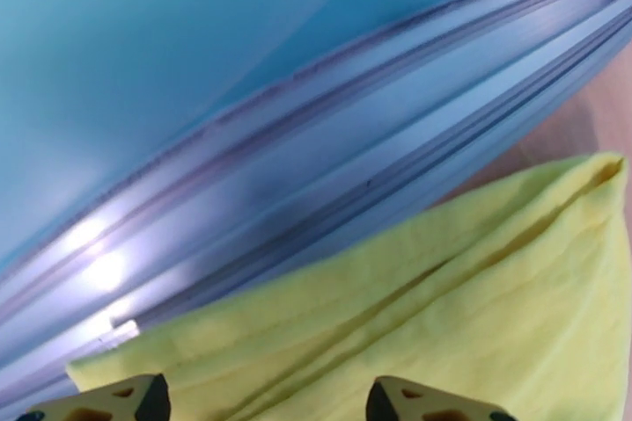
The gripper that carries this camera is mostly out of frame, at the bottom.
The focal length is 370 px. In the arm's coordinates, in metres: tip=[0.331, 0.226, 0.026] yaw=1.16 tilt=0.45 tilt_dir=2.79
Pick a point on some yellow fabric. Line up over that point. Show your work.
Yellow fabric: at (495, 299)
Spot straight below the gripper: (281, 367)
Gap right in the image ≈ 0.075 m
Gap up in the image ≈ 0.018 m
Image right, in the arm's axes = (cos(yaw), sin(yaw)) = (cos(1.16), sin(1.16)) = (0.399, 0.917)
Image up, in the arm's axes = (-sin(yaw), cos(yaw)) = (-0.917, 0.399)
Move = gap right × image right + gap up × image up = 0.075 × (0.399, 0.917) + 0.018 × (-0.917, 0.399) = (0.013, 0.076) m
Goal = tip + move = (0.331, 0.226) + (0.013, 0.076) = (0.344, 0.302) m
Length of the move = √(0.013² + 0.076²) = 0.077 m
Already lined up (within 0.02 m)? 0.077 ≥ 0.02, so no
